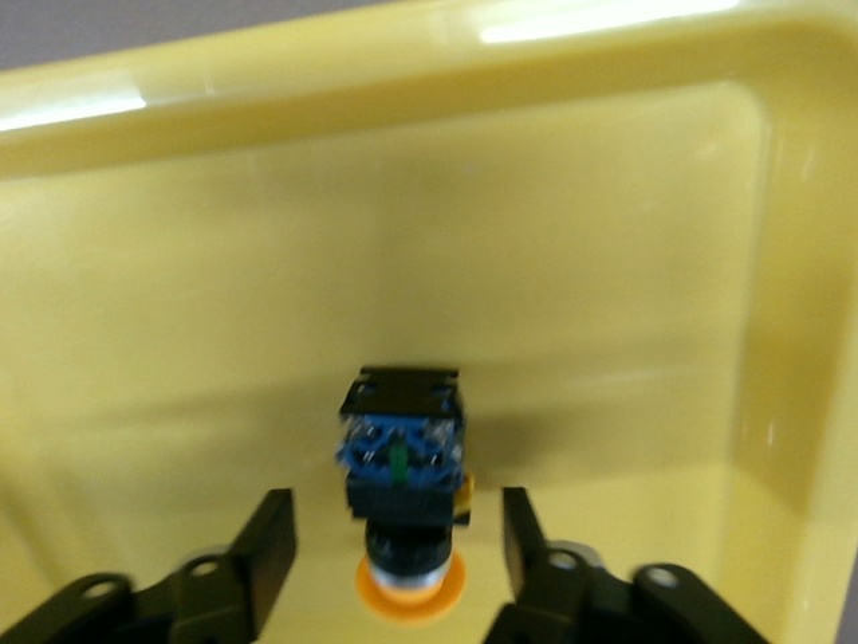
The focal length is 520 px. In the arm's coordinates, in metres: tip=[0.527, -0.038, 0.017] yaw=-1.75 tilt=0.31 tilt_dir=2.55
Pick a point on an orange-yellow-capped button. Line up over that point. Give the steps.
Orange-yellow-capped button: at (401, 450)
Going straight down, the gripper lands at: (397, 513)
Gap right in the image ≈ 0.003 m
Gap up in the image ≈ 0.028 m
Image right, in the arm's axes = (cos(yaw), sin(yaw)) = (cos(-1.75), sin(-1.75)) = (-0.178, -0.984)
Image up, in the arm's axes = (-sin(yaw), cos(yaw)) = (0.984, -0.178)
Move = gap right × image right + gap up × image up = 0.003 × (-0.178, -0.984) + 0.028 × (0.984, -0.178) = (0.027, -0.008) m
Target = tip + move = (0.527, -0.038) + (0.027, -0.008) = (0.554, -0.046) m
Length of the move = √(0.027² + (-0.008)²) = 0.028 m
Already lined up (within 0.02 m)? 0.028 ≥ 0.02, so no
